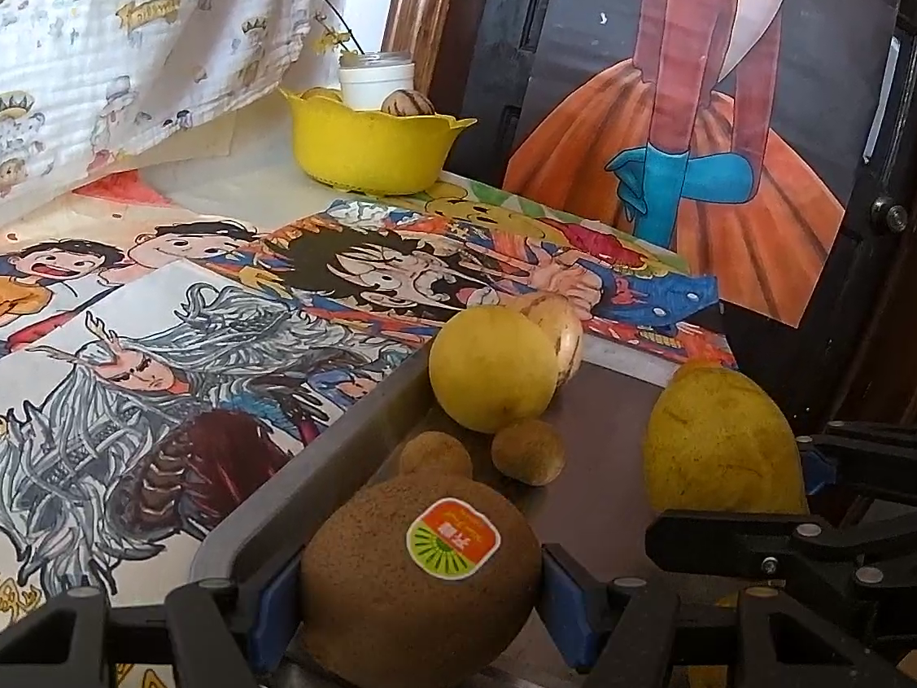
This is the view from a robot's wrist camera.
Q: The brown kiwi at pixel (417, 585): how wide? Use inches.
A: roughly 2 in
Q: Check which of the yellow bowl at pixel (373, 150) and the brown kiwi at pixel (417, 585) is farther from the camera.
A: I think the yellow bowl.
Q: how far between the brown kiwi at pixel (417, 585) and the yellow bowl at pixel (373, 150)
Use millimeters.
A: My estimate is 548 mm.
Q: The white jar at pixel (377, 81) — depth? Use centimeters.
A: It's 56 cm away.
